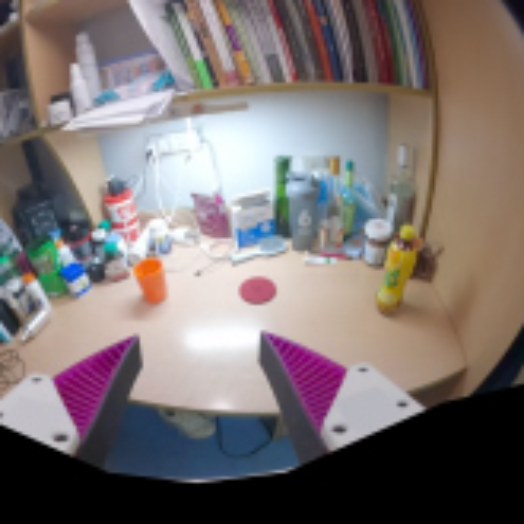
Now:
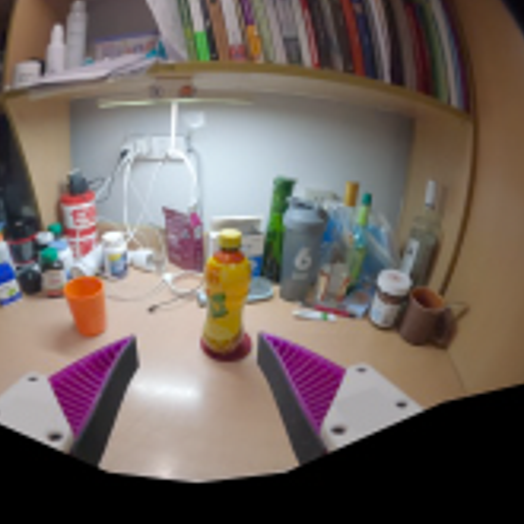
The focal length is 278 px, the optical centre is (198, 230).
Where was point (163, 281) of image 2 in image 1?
[201, 250]
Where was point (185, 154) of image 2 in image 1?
[199, 144]
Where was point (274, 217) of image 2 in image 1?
[279, 188]
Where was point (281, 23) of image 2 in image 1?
[261, 44]
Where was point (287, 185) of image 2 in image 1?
[285, 162]
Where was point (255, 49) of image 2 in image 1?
[245, 71]
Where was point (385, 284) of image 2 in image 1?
[372, 232]
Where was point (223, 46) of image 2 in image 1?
[221, 73]
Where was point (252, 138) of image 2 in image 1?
[252, 122]
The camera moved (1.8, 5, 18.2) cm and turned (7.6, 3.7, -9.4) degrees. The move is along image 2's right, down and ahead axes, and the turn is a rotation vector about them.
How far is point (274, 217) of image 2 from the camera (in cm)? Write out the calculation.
In image 1: (279, 188)
Lens distortion: small
Without the rotation = (279, 188) rotated by (-7.6, -3.7, 9.4) degrees = (262, 237)
Parallax in y = 237 - 217 = 20 px
Pixels from centre = 237 - 230 = 7 px
Depth = (focal length · move down - pixels from centre · move ahead) / parallax = (278 · 5 - 7 · 18.2) / 20 = (1390 - 127.4) / 20 = 1262.6 / 20 = 63.1 cm
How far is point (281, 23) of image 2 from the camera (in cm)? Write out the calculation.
In image 1: (261, 44)
Lens distortion: too large to triangulate
Estimated depth ≈ 36.4 cm
